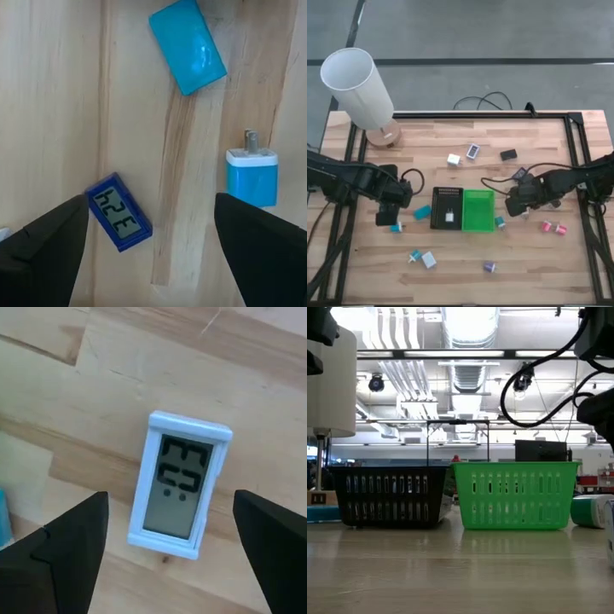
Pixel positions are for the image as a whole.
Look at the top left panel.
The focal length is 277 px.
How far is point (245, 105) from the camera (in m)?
0.216
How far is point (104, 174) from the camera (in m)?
0.242
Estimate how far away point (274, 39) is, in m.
0.203
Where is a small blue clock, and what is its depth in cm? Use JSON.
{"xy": [119, 212], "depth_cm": 23.5}
